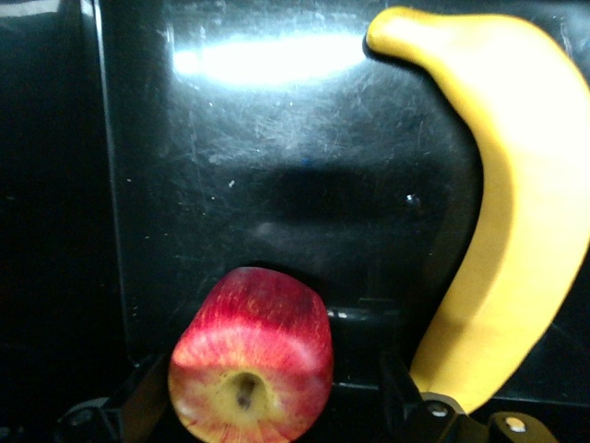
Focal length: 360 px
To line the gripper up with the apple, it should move 0.6 cm left and 1.8 cm up.
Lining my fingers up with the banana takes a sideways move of 9.1 cm right.
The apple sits 12.7 cm from the camera.
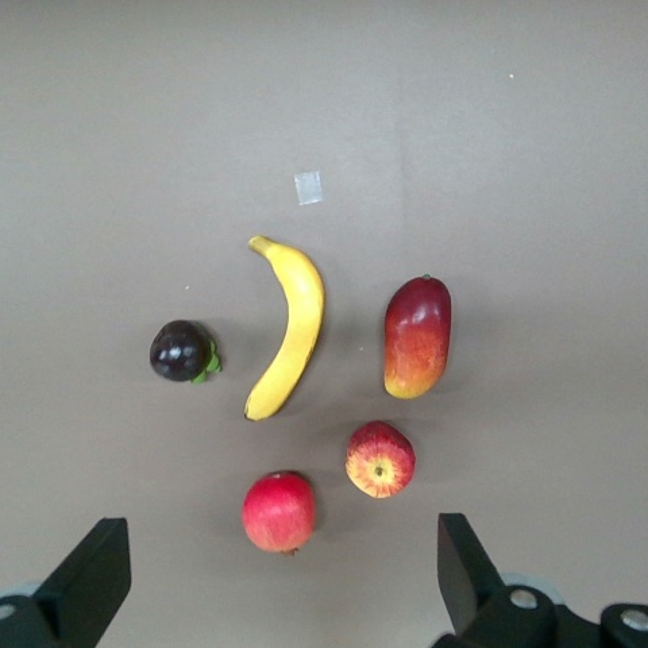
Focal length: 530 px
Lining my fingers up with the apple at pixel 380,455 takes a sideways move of 6.8 cm right.
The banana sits 50.3 cm from the camera.
